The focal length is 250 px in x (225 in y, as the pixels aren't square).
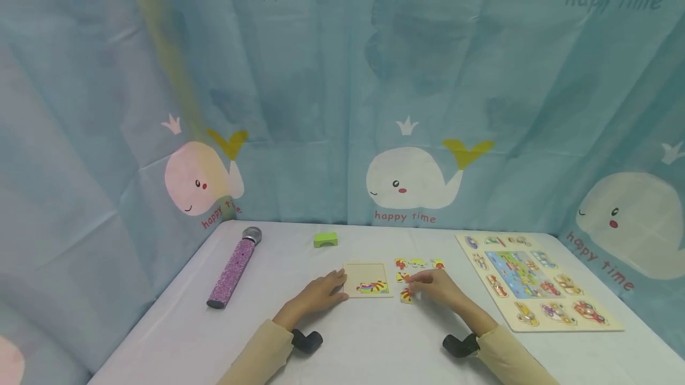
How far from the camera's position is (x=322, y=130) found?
60.4 cm

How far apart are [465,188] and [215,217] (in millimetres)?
713

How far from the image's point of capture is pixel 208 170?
2.282 feet

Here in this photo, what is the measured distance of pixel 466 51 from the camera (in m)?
0.496

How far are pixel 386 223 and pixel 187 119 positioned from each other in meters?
0.604

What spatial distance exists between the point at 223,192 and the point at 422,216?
0.604 m

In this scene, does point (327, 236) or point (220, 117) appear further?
point (327, 236)

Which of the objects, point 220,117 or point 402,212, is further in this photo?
point 402,212

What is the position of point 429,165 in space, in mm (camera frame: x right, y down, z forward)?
(207, -77, 643)

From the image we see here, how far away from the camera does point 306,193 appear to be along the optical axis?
0.699 metres

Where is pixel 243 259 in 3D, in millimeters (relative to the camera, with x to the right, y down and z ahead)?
(-252, 177, 592)

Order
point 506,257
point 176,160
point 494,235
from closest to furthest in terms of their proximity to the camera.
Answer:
point 176,160 → point 506,257 → point 494,235

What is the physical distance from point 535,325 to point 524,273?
152 mm

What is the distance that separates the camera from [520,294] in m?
0.552

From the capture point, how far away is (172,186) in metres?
0.575

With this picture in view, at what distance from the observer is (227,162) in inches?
25.60

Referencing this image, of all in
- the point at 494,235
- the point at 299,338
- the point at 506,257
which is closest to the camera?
the point at 299,338

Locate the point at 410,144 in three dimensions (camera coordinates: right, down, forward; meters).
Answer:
(0.150, -0.131, 0.613)

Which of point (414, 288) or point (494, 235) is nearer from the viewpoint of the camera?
point (414, 288)

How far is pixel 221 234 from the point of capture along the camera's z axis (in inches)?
27.97

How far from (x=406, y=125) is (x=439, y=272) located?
36.9cm

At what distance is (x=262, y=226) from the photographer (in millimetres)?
760

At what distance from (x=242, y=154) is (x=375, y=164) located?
339mm
